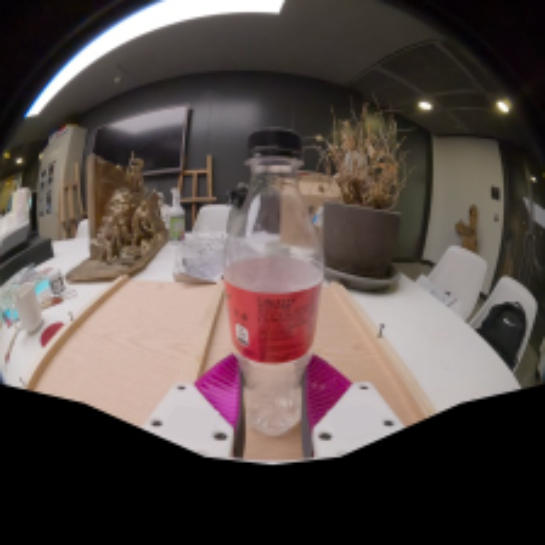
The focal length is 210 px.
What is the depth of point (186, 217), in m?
2.305
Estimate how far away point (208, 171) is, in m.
2.135
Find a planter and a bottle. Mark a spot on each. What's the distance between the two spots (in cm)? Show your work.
Planter: at (358, 242), depth: about 47.2 cm
Bottle: at (273, 276), depth: about 8.6 cm
Difference across the image: about 21.3 cm
Depth difference = 47.2 - 8.6 = 38.6 cm
Total distance = sqrt(difference across the image^2 + depth difference^2) = sqrt(21.3^2 + 38.6^2) = 44.1 cm
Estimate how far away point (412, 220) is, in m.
3.058
